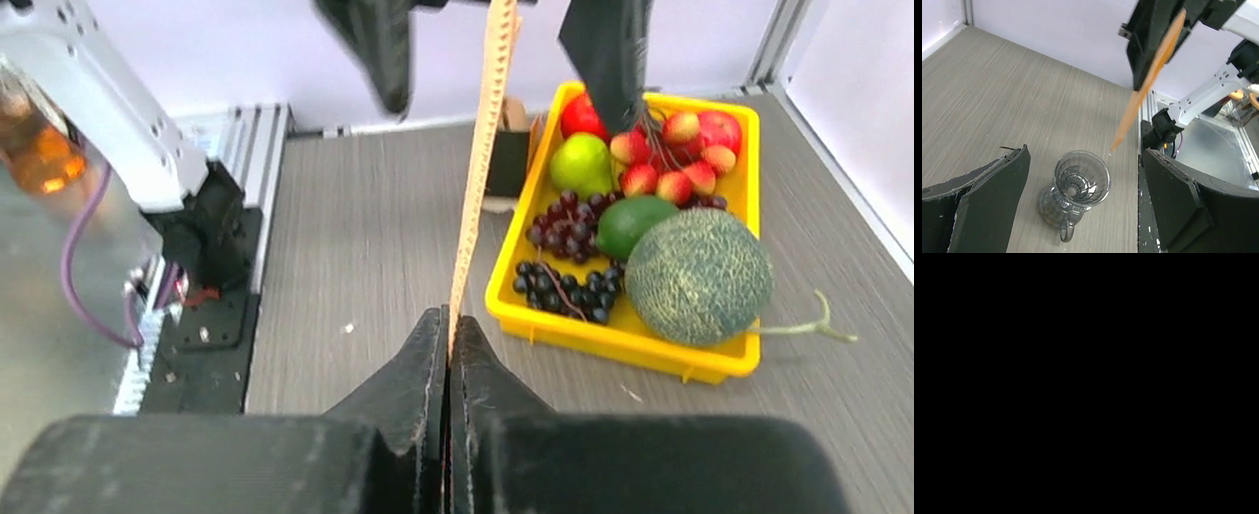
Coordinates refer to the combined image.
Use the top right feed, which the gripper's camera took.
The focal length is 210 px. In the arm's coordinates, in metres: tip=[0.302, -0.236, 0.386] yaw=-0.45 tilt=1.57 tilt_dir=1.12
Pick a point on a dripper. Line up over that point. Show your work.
Dripper: at (1081, 182)
Going straight down, the gripper lands at: (1031, 245)
Offset right in the image ≈ 0.070 m
Offset up in the image ≈ 0.098 m
Image right, in the arm's axes = (cos(yaw), sin(yaw)) = (cos(-0.45), sin(-0.45)) = (0.900, -0.435)
Image up, in the arm's axes = (-sin(yaw), cos(yaw)) = (0.435, 0.900)
Move = offset right * image right + offset up * image up = 0.070 * (0.900, -0.435) + 0.098 * (0.435, 0.900) = (0.106, 0.058) m
Target = tip + move = (0.302, -0.236) + (0.106, 0.058) = (0.408, -0.178) m
Length of the move = sqrt(0.106^2 + 0.058^2) = 0.121 m
Already lined up (within 0.02 m)? 0.121 >= 0.02, so no
